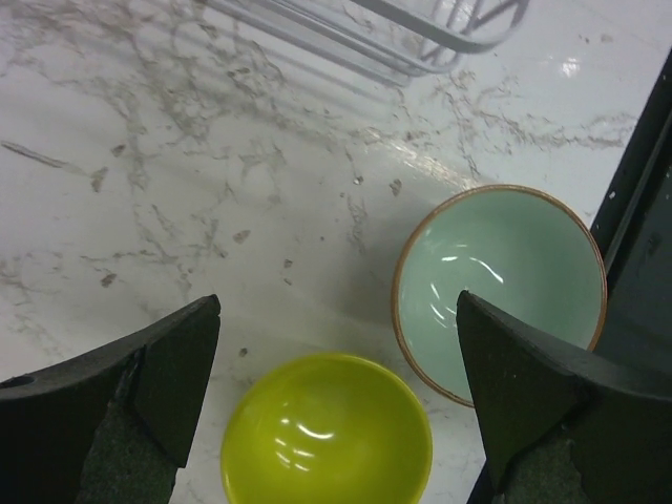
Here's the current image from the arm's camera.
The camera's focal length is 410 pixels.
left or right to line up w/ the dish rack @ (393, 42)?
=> right
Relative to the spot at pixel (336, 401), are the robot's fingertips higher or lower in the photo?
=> higher
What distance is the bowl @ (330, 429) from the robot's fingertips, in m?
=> about 0.139 m
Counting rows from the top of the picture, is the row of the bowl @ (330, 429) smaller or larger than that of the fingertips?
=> larger
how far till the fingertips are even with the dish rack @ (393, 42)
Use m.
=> about 0.192 m
